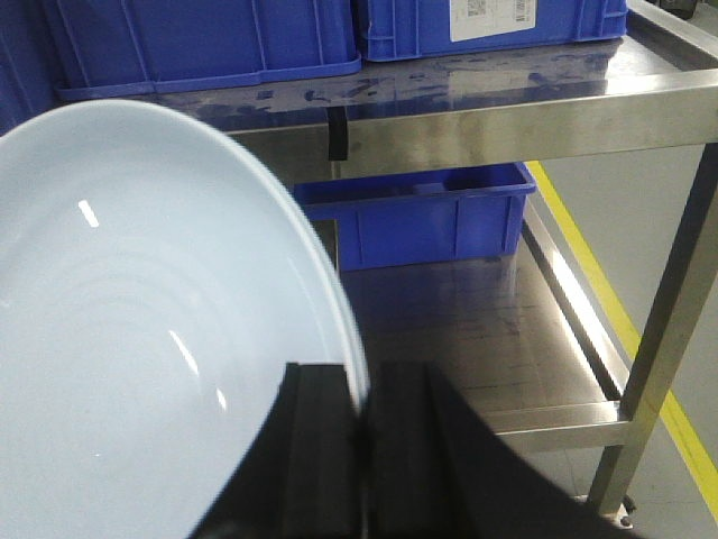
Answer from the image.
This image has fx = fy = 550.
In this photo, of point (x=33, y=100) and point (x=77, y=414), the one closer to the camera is point (x=77, y=414).
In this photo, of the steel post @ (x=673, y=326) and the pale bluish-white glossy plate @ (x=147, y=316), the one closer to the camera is the pale bluish-white glossy plate.
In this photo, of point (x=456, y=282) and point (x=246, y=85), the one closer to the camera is point (x=246, y=85).
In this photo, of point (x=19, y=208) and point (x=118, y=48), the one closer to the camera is point (x=19, y=208).
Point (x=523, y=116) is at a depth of 51cm.
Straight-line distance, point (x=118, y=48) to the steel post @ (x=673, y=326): 74cm.
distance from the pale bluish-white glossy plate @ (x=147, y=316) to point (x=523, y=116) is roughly 43cm
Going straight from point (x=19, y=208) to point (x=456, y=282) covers 102cm.
